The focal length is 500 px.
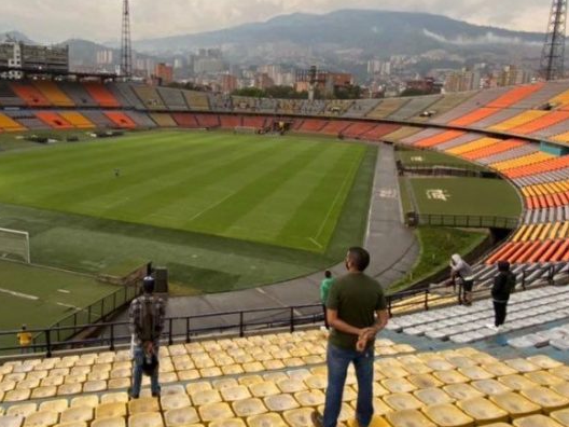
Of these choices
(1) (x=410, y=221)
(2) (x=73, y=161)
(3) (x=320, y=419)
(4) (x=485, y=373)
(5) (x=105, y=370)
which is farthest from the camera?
(2) (x=73, y=161)

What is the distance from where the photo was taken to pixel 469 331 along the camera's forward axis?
10.8m

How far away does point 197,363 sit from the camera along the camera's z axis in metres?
9.94

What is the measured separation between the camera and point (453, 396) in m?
6.24

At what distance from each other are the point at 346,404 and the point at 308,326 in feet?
33.2

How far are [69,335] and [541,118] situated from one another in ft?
191

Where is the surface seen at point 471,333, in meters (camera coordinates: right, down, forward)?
(3.58, 2.32, 10.59)

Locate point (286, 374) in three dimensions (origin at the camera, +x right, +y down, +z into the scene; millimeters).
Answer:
(-25, 2528, 8181)

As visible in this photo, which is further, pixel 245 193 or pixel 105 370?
pixel 245 193

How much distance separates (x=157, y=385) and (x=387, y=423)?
334cm

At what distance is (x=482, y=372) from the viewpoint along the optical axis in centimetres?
744

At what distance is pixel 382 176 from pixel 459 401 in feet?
135

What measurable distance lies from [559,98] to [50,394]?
2726 inches

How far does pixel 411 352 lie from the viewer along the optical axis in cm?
968

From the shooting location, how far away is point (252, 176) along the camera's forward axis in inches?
1638

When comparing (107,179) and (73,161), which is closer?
(107,179)

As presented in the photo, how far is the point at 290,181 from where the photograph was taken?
40.5 m

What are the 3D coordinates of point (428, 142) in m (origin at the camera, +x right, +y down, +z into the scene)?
(18.36, -9.37, 68.41)

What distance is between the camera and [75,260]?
70.4ft

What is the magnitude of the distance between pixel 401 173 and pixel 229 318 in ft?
110

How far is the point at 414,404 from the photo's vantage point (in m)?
5.97

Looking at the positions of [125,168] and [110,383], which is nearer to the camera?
[110,383]

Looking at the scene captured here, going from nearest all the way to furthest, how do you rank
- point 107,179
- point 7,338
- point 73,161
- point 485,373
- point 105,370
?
point 485,373, point 105,370, point 7,338, point 107,179, point 73,161
